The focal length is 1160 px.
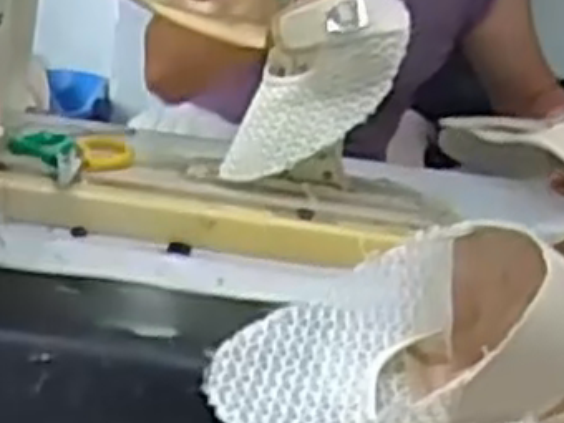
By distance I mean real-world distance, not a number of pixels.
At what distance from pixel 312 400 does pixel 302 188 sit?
283mm

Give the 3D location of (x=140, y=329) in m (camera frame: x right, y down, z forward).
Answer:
(-0.098, 0.081, 0.799)

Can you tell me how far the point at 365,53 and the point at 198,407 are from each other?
345mm

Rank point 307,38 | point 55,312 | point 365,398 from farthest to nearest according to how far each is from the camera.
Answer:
point 307,38 → point 55,312 → point 365,398

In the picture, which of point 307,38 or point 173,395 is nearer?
point 173,395

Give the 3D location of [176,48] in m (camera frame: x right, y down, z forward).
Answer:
(-0.110, -0.170, 1.209)

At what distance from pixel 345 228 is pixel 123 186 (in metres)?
0.177

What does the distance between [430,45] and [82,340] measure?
75.4 centimetres

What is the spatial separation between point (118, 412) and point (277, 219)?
0.243 metres

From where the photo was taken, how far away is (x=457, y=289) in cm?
72.7

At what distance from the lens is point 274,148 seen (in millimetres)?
954

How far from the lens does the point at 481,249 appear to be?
2.358 feet

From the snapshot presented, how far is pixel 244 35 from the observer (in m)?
1.011

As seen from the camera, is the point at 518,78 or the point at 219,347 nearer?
the point at 219,347

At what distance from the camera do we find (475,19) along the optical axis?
1345mm

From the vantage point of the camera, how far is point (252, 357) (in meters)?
0.729

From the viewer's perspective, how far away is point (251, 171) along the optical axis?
0.968 meters

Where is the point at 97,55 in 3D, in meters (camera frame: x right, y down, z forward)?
(-0.381, -0.322, 2.376)

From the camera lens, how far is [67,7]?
2.335 metres

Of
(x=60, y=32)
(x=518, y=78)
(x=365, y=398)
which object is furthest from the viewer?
(x=60, y=32)

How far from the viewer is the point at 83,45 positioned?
236.9cm

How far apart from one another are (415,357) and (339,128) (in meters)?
0.255

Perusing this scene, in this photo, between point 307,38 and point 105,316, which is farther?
point 307,38
